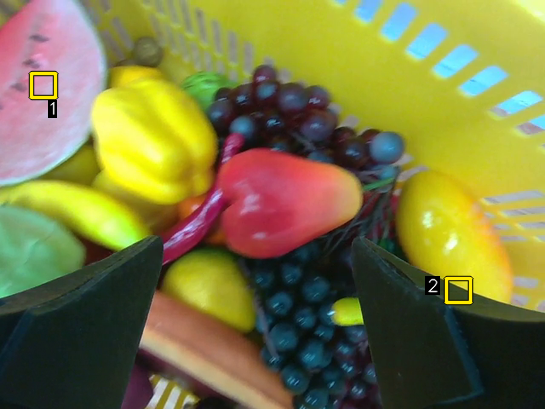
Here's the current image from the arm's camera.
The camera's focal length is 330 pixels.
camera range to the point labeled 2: 8.7 cm
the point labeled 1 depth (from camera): 22.2 cm
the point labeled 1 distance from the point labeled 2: 26.4 cm
